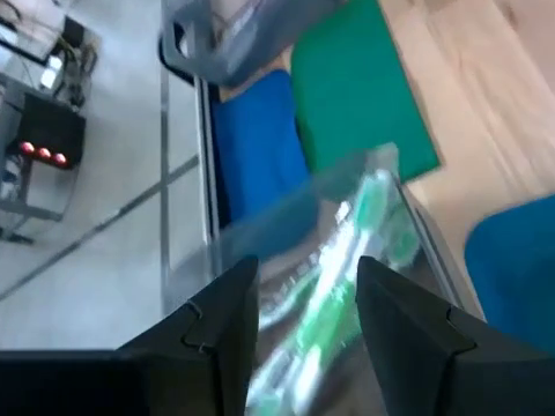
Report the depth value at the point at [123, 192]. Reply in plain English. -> Measured from the camera, the point at [123, 192] is 253.1 cm away.
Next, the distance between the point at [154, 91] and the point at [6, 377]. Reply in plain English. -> The vector from the point at [154, 91] to the point at [6, 377] has a length of 285.7 cm.
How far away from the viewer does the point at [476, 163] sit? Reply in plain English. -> From the viewpoint of this photo, the point at [476, 163] is 24.2 cm away.
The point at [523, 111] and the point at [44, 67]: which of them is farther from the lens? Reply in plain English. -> Looking at the point at [523, 111] and the point at [44, 67], the one further back is the point at [44, 67].
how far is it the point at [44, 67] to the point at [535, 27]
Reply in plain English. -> Measured point to point, the point at [44, 67] and the point at [535, 27] are 438.3 cm apart.
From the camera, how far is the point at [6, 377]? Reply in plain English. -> The camera is separated from the point at [6, 377] by 3.4 cm.
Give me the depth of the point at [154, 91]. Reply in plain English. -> The point at [154, 91] is at a depth of 263.7 cm.
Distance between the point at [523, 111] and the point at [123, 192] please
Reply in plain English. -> A straight line from the point at [523, 111] to the point at [123, 192] would be 259.1 cm long.
